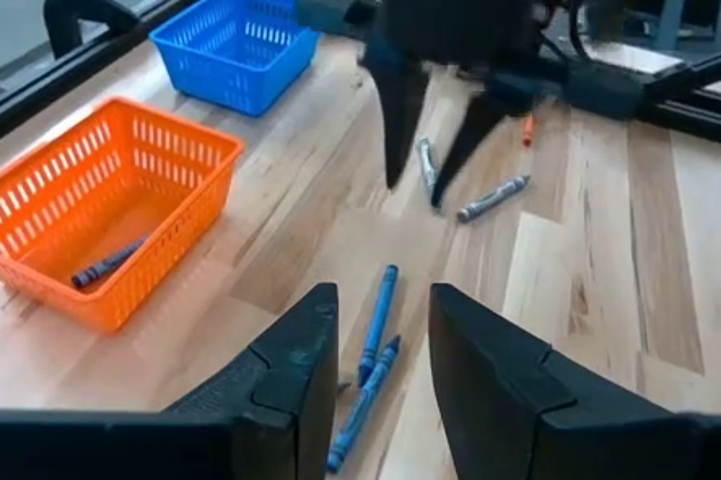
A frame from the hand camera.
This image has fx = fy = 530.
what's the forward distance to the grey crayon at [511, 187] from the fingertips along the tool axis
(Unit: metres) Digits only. 0.325
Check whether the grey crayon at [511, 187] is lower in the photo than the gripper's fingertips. No
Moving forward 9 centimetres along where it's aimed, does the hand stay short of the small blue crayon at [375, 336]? Yes
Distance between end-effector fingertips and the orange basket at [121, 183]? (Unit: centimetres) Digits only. 34.4
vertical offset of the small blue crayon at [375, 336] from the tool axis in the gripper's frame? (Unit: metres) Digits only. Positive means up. -0.124
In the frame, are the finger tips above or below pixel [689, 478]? Above
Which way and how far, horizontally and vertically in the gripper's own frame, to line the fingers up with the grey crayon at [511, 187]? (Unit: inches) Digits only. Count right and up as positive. [5.2, -2.7]
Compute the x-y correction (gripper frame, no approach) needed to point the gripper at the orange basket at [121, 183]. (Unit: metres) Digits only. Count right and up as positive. [-0.178, -0.055]
